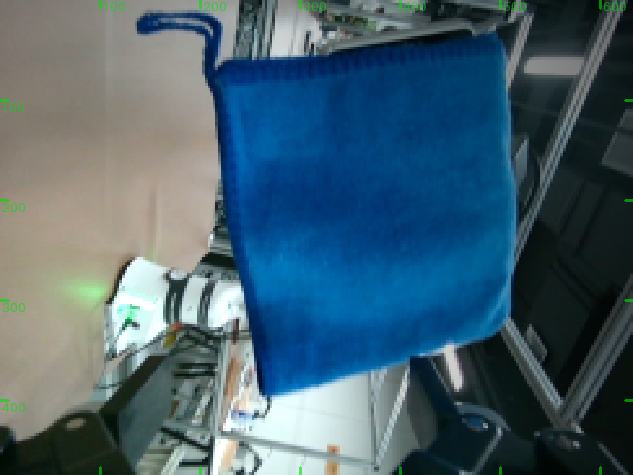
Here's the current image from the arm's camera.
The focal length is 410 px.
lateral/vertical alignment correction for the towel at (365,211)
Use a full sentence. In the plane perpendicular to the gripper's axis, the tool must move to align with the towel at (365,211) by 31 mm to the right and 68 mm up.
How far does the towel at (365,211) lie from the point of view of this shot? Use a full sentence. In this image, the depth of the towel at (365,211) is roughly 168 mm.
